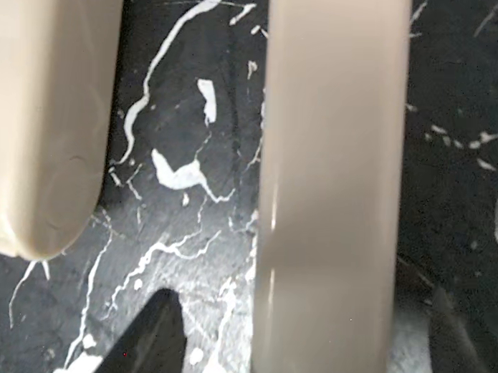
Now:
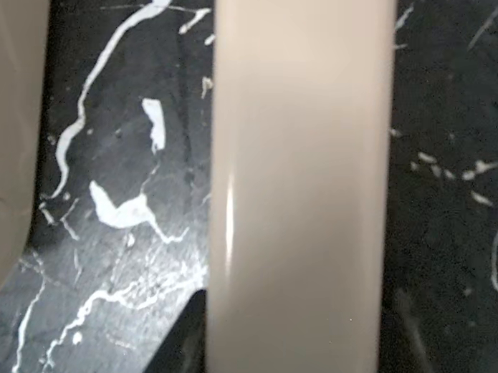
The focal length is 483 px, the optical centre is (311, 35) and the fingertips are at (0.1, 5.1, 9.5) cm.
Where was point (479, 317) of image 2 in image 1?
[484, 268]
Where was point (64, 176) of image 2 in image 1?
[131, 145]
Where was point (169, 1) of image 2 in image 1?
out of view
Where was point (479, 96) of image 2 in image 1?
[483, 77]
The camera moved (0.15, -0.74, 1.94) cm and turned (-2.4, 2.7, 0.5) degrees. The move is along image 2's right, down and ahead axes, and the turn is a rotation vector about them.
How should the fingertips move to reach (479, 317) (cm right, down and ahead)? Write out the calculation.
Same point in image 1: (484, 268)
Lens distortion: small
Without the rotation = (484, 268) rotated by (2.4, -2.7, -0.5) degrees = (458, 239)
Disparity in y = 239 - 317 = -78 px
Pixels from centre = 239 - 35 = 204 px
Depth = (focal length · move down - pixels from centre · move ahead) / disparity = (483 · (-0.74) - 204 · 1.94) / (-78) = (-357.42 - 395.76) / (-78) = -753.18 / (-78) = 9.7 cm
Right of the camera ≈ 3.4 cm
Down from the camera ≈ 5.3 cm
From the fingertips = (right, down, depth) - fingertips = (3.4, 5.3, 9.7) - (0.1, 5.1, 9.5) = (3.3, 0.2, 0.2) cm
Would the fingertips close on that exact spot? maybe
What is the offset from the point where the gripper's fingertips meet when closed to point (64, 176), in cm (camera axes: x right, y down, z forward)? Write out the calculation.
Same point in image 1: (131, 145)
Lens distortion: small
Without the rotation = (131, 145) rotated by (2.4, -2.7, -0.5) degrees = (107, 127)
Disparity in y = 127 - 176 = -49 px
Pixels from centre = 127 - 35 = 92 px
Depth = (focal length · move down - pixels from centre · move ahead) / disparity = (483 · (-0.74) - 92 · 1.94) / (-49) = (-357.42 - 178.48) / (-49) = -535.9 / (-49) = 10.9 cm
Right of the camera ≈ -5.6 cm
Down from the camera ≈ 3.0 cm
From the fingertips = (right, down, depth) - fingertips = (-5.6, 3.0, 10.9) - (0.1, 5.1, 9.5) = (-5.7, -2.1, 1.4) cm
Would the fingertips close on that exact spot? no
